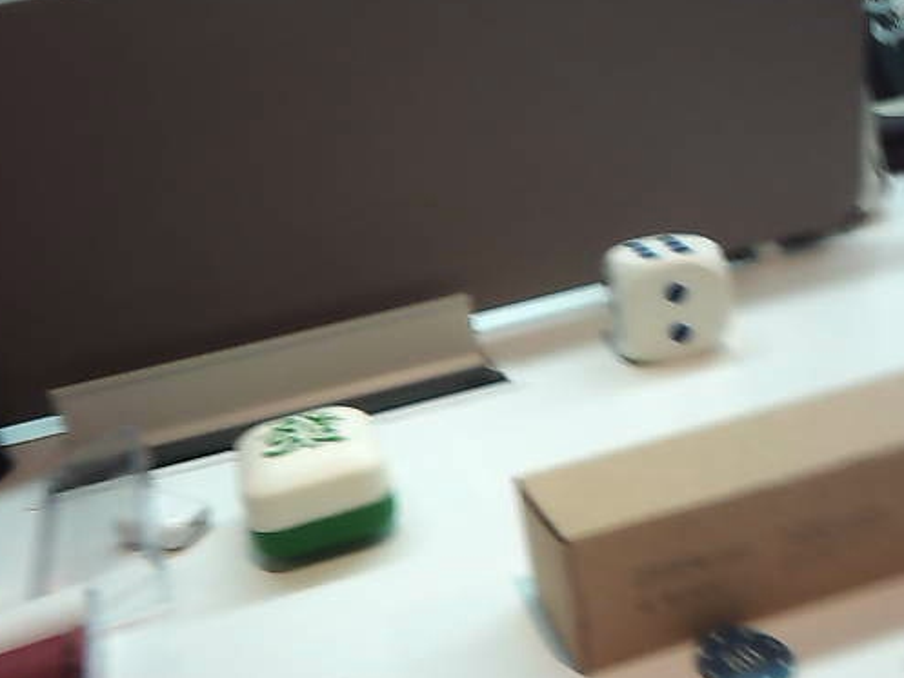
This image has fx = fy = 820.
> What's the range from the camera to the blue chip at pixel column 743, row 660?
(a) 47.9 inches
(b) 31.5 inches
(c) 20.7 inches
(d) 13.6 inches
(d) 13.6 inches
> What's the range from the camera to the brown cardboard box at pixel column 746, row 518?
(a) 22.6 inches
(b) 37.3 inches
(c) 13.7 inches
(c) 13.7 inches
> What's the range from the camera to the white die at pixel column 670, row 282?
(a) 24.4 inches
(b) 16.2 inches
(a) 24.4 inches
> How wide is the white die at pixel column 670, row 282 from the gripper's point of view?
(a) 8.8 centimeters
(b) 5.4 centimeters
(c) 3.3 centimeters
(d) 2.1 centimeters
(a) 8.8 centimeters
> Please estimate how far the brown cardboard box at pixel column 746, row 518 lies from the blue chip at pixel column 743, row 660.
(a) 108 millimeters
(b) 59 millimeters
(b) 59 millimeters
